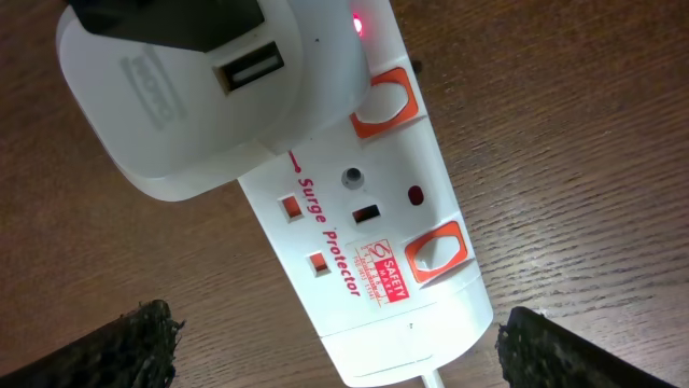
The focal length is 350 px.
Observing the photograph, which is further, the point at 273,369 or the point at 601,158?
the point at 273,369

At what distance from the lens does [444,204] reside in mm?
117

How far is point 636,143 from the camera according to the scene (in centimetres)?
13.1

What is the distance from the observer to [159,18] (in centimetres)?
6.7

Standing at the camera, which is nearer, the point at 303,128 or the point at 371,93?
the point at 303,128

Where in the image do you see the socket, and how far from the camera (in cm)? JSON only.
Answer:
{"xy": [366, 216], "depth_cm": 11.6}

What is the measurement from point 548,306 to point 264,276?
12.7 centimetres

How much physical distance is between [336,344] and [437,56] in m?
0.113

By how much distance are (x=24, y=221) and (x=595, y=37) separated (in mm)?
242

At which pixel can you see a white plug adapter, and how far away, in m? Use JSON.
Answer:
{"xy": [184, 87], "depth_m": 0.073}

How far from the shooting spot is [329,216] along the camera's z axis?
116mm

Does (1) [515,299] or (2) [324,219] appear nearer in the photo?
(2) [324,219]

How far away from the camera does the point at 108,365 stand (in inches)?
2.76

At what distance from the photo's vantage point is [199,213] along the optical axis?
14.8 centimetres

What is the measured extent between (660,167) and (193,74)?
0.544ft

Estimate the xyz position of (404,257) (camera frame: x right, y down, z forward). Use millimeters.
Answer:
(21, 22, 119)

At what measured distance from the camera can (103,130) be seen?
8.0 cm

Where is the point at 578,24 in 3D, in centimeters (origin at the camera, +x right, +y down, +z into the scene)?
(8.3, -5.9, 12.0)

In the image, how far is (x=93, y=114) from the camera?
79 millimetres
